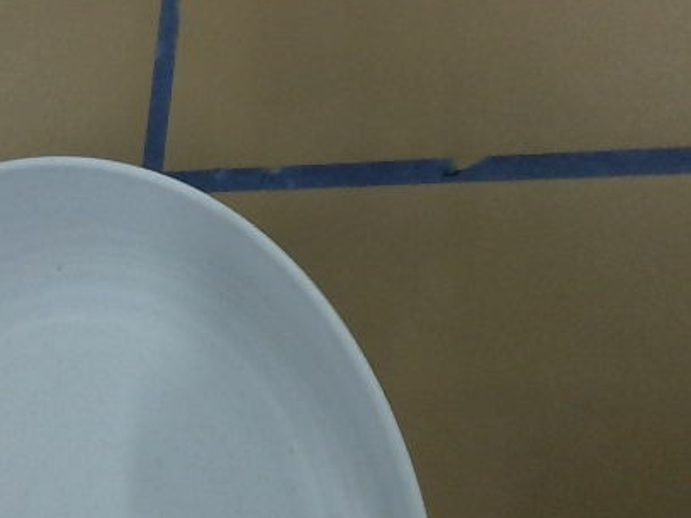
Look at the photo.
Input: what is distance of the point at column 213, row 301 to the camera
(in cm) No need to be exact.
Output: around 21 cm
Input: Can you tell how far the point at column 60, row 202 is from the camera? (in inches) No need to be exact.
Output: around 8 in
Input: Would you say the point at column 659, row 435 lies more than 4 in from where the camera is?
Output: yes
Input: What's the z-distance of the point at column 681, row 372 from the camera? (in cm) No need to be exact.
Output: around 25 cm
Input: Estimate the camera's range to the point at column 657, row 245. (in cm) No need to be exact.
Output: around 26 cm
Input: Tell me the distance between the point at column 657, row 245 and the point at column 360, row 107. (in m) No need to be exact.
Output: around 0.12 m
